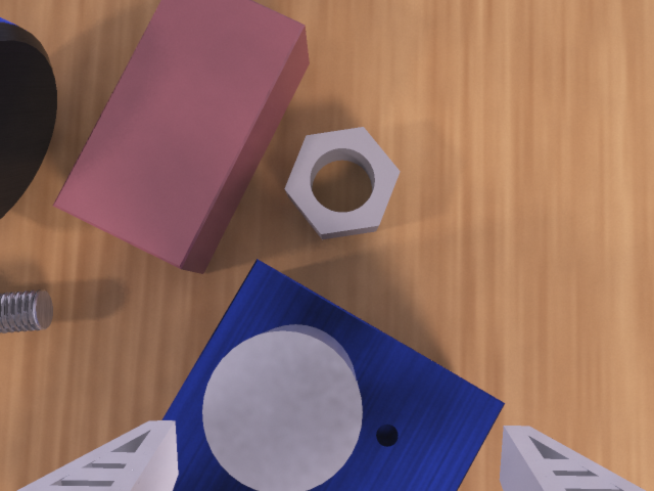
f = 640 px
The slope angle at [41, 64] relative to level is 90 deg.
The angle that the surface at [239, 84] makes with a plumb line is 90 deg.
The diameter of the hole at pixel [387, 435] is 6 mm.
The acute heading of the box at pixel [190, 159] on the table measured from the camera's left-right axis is 64 deg.
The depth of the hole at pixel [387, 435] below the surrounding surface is 11 mm.
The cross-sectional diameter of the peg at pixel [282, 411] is 35 mm.
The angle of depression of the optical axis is 85 deg.
